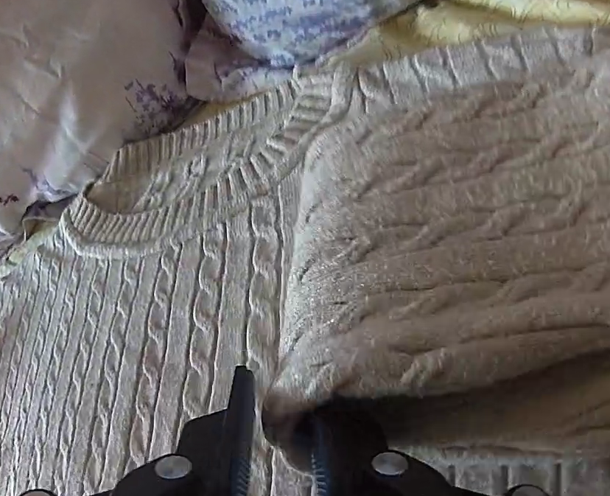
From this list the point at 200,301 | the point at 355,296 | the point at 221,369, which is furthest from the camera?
the point at 200,301

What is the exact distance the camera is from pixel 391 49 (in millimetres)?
205

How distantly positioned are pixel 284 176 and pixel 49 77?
0.164m

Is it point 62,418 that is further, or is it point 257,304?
point 62,418

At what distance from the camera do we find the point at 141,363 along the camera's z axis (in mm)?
181

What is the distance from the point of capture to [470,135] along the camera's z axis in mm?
131

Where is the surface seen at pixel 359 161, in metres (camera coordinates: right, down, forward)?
(0.017, -0.027, 0.142)

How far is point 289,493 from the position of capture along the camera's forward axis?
0.116 m

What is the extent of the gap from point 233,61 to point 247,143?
0.272 feet

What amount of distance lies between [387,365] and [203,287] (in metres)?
0.111

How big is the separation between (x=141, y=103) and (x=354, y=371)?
23.3cm

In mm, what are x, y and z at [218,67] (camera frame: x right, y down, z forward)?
(-55, -117, 274)

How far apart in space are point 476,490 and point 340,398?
0.157ft

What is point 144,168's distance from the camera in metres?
0.271

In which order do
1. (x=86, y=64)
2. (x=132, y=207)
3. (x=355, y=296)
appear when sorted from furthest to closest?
(x=132, y=207) → (x=86, y=64) → (x=355, y=296)

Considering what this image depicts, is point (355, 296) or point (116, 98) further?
point (116, 98)

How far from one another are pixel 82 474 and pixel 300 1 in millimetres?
250

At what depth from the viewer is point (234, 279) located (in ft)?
0.580

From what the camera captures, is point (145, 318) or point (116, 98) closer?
point (145, 318)

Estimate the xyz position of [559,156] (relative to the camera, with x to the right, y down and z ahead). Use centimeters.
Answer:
(7.3, -2.7, 11.4)

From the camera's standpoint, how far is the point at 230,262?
0.185 metres

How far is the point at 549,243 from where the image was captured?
10.4 centimetres

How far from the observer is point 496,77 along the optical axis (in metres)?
0.157
